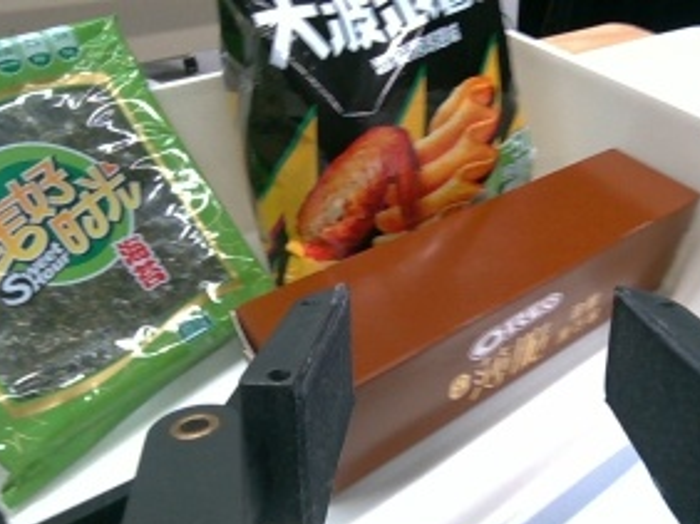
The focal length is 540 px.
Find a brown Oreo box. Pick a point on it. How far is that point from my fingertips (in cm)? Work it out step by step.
Where the fingertips would meet: at (475, 328), depth ≈ 11.2 cm
Brown Oreo box: at (480, 291), depth ≈ 17.4 cm
Forward = object depth - fingertip depth = 17.4 - 11.2 = 6.2 cm
Right of the fingertips ≈ 0.8 cm
Down from the fingertips ≈ -0.8 cm
Straight-line distance = sqrt(forward^2 + right^2 + down^2) = sqrt(6.2^2 + 0.8^2 + (-0.8)^2) = 6.3 cm
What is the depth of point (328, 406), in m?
0.083
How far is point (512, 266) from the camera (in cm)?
18.4
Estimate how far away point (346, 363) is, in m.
0.095
